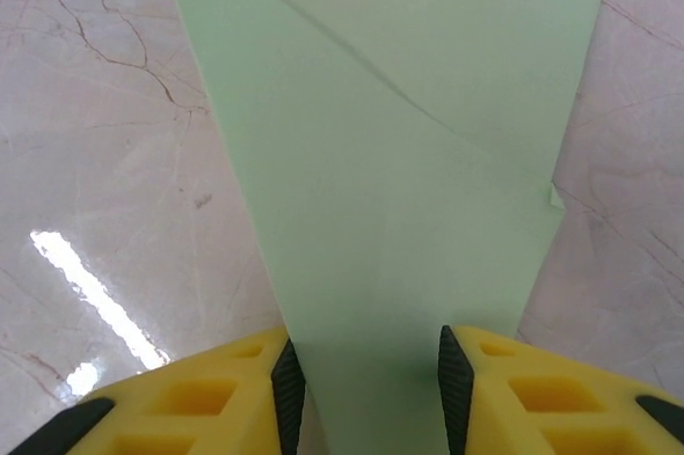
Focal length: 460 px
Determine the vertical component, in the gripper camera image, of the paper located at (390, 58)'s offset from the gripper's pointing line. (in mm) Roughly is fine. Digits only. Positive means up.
48
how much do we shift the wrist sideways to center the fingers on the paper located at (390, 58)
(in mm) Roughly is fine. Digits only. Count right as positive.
5
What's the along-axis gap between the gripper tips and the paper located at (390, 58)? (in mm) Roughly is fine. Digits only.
54
